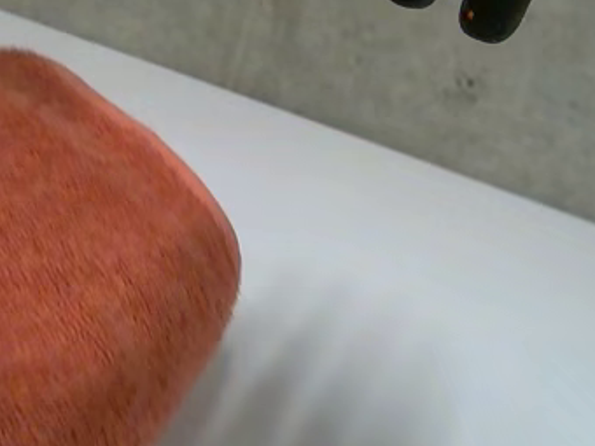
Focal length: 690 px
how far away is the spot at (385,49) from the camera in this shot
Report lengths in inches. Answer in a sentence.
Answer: In camera coordinates, the spot at (385,49) has a depth of 24.2 in.
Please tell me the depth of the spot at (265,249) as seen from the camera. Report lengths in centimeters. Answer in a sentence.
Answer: The distance between the lens and the spot at (265,249) is 39.4 cm.
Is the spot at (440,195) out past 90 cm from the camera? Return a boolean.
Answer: false
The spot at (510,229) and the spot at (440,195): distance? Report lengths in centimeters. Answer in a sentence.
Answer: Measured in 3D, the distance from the spot at (510,229) to the spot at (440,195) is 5.9 cm.
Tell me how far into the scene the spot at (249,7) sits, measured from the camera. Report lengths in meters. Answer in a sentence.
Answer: The camera sees the spot at (249,7) at a depth of 0.640 m.
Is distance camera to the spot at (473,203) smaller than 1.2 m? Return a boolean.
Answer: true
